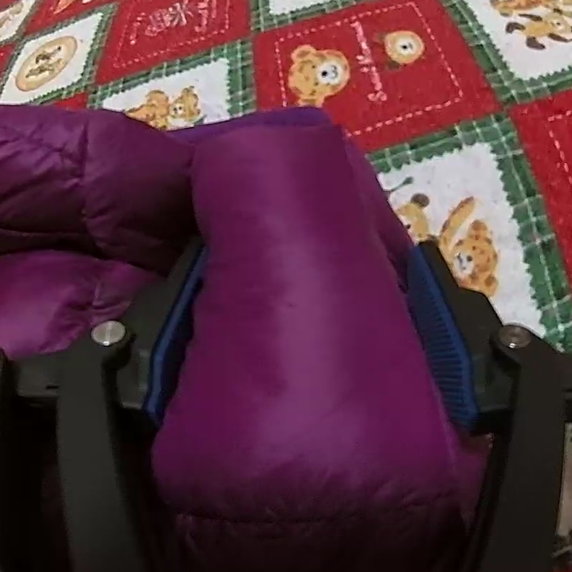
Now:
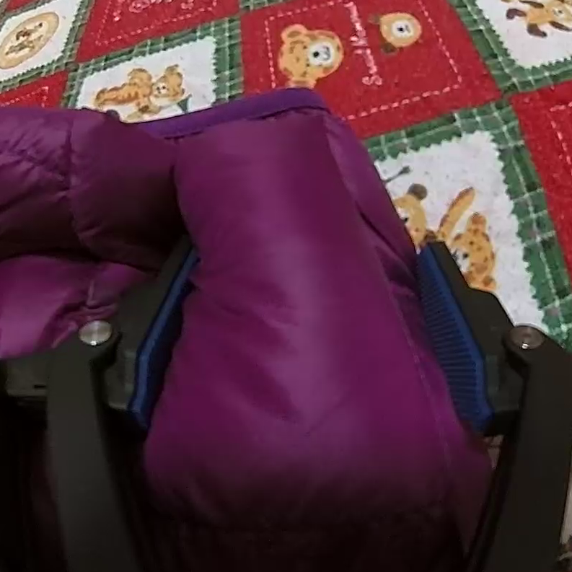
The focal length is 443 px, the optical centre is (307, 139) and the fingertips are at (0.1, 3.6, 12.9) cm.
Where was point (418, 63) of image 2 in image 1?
[421, 78]
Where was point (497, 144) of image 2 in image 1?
[496, 154]
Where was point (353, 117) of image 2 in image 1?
[359, 132]
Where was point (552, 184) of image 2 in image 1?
[550, 190]
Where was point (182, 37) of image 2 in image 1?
[197, 60]
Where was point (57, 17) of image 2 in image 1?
[75, 41]
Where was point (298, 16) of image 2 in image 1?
[307, 37]
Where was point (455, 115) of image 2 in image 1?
[456, 127]
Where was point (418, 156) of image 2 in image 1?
[420, 167]
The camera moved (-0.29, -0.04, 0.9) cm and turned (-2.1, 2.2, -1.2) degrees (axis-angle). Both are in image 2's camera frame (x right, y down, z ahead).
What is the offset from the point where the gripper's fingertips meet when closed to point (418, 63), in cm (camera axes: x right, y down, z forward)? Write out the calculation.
In image 1: (421, 78)
Lens distortion: small
With the camera's turn undone = (421, 78) rotated by (2.1, -2.2, 1.2) degrees = (405, 64)
Disparity in x = 405 - 418 = -13 px
Pixels from centre = 405 - 307 = 98 px
Depth = (focal length * move right - pixels from centre * move ahead) / disparity = (443 * (-0.29) - 98 * 0.9) / (-13) = (-128.47 - 88.2) / (-13) = -216.67 / (-13) = 16.7 cm
Right of the camera: about 4.3 cm
Down from the camera: about -3.0 cm
From the fingertips = (right, down, depth) - fingertips = (4.3, -3.0, 16.7) - (0.1, 3.6, 12.9) = (4.2, -6.6, 3.8) cm
Between the fingers? no
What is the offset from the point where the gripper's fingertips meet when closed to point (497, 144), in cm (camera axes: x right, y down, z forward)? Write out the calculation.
In image 1: (496, 154)
Lens distortion: significant, but it mostly cancels in the depth
With the camera's turn undone = (496, 154) rotated by (2.1, -2.2, 1.2) degrees = (476, 141)
Disparity in x = 476 - 497 = -21 px
Pixels from centre = 476 - 307 = 169 px
Depth = (focal length * move right - pixels from centre * move ahead) / disparity = (443 * (-0.29) - 169 * 0.9) / (-21) = (-128.47 - 152.1) / (-21) = -280.57 / (-21) = 13.4 cm
Right of the camera: about 6.1 cm
Down from the camera: about 0.2 cm
From the fingertips = (right, down, depth) - fingertips = (6.1, 0.2, 13.4) - (0.1, 3.6, 12.9) = (6.0, -3.4, 0.5) cm
Between the fingers? no
